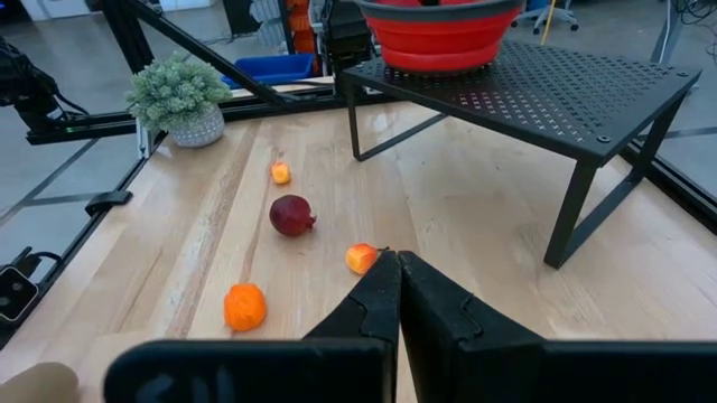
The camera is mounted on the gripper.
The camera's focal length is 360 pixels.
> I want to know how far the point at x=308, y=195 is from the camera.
0.50 m or so.
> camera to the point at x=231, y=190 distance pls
0.52 m, roughly.
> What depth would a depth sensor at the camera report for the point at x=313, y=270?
Maybe 0.39 m.
